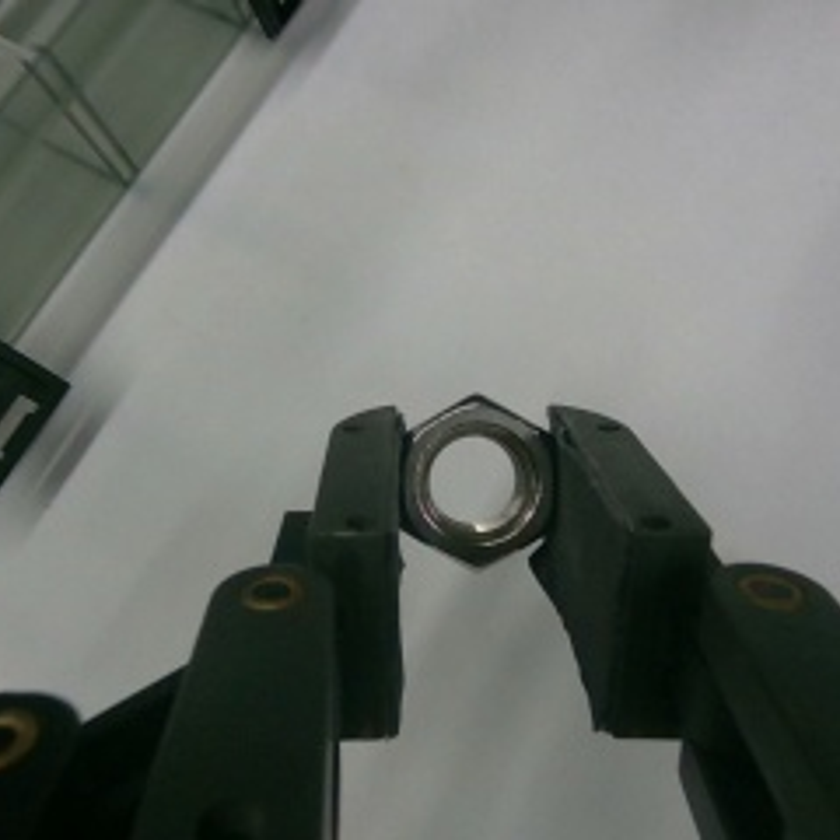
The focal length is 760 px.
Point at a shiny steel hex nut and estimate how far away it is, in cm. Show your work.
Pixel: (477, 544)
Opposite edges: (477, 397), (477, 565)
Size in the image = 565 - 397 = 168 px
True size: about 2.0 cm
Depth = focal length * true size / size in the image = 760 * 2.0 / 168 = 9.0 cm
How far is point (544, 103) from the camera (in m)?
0.170
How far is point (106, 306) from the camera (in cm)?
16.7
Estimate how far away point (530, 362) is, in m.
0.156
